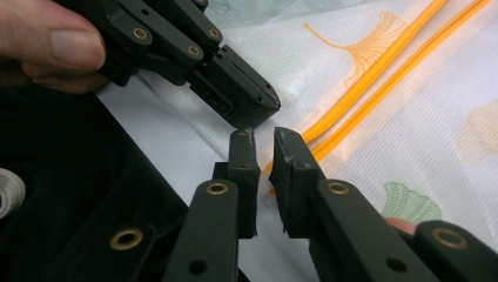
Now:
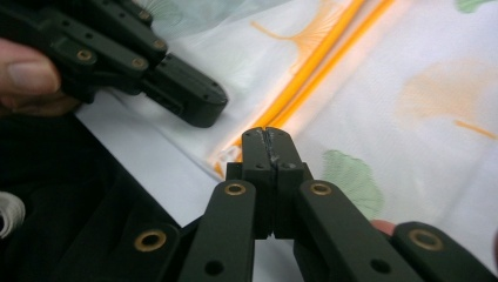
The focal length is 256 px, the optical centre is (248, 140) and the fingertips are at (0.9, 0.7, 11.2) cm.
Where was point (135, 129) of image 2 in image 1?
[164, 121]
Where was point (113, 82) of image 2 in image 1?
[161, 68]
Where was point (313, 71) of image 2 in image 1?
[370, 87]
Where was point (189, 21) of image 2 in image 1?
[233, 13]
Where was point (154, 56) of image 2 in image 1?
[209, 46]
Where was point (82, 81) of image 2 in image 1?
[130, 62]
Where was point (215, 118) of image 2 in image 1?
[261, 122]
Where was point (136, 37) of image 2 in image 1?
[192, 21]
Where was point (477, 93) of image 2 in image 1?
out of view
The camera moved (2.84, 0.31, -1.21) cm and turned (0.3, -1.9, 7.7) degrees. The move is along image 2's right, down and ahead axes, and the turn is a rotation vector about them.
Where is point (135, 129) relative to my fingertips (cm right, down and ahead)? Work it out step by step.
In image 1: (164, 121)
Lens distortion: small
Corrected for the turn = (164, 121) rotated by (-0.3, 1.9, -7.7) degrees = (172, 133)
Shift in x = 172 - 135 = 37 px
Pixels from centre = 172 - 248 = -76 px
Depth = (focal length × move right - pixels from centre × move ahead) / shift = (256 × 2.84 - (-76) × (-1.21)) / 37 = (727.04 - 91.96) / 37 = 635.08 / 37 = 17.2 cm
Right of the camera = (x - centre x) × depth / focal length = (135 - 248) × 17.2 / 256 = -7.6 cm
Down from the camera = (y - centre y) × depth / focal length = (129 - 140) × 17.2 / 256 = -0.7 cm
Offset = (right, down, depth) - fingertips = (-7.6, -0.7, 17.2) - (0.9, 0.7, 11.2) = (-8.5, -1.4, 6.0) cm
Between the fingers? no
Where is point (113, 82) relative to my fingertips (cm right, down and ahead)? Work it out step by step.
In image 1: (161, 68)
Lens distortion: small
Corrected for the turn = (161, 68) rotated by (-0.3, 1.9, -7.7) degrees = (162, 82)
Shift in x = 162 - 113 = 49 px
Pixels from centre = 162 - 248 = -86 px
Depth = (focal length × move right - pixels from centre × move ahead) / shift = (256 × 2.84 - (-86) × (-1.21)) / 49 = (727.04 - 104.06) / 49 = 622.98 / 49 = 12.7 cm
Right of the camera = (x - centre x) × depth / focal length = (113 - 248) × 12.7 / 256 = -6.7 cm
Down from the camera = (y - centre y) × depth / focal length = (82 - 140) × 12.7 / 256 = -2.9 cm
Offset = (right, down, depth) - fingertips = (-6.7, -2.9, 12.7) - (0.9, 0.7, 11.2) = (-7.6, -3.6, 1.5) cm
Between the fingers? no
